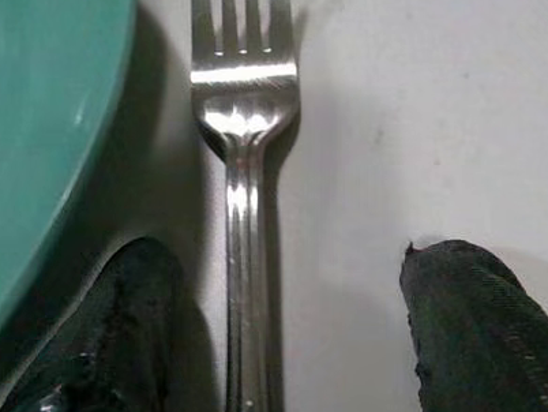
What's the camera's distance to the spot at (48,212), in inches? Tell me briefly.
The spot at (48,212) sits 3.1 inches from the camera.

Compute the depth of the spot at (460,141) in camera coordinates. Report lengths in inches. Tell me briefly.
The camera sees the spot at (460,141) at a depth of 4.5 inches.

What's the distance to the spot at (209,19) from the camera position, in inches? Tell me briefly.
From the viewpoint of this photo, the spot at (209,19) is 4.8 inches away.

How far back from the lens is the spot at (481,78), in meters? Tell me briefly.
The spot at (481,78) sits 0.121 meters from the camera.

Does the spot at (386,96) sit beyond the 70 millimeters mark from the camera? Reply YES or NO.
YES

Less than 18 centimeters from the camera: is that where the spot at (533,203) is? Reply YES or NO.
YES

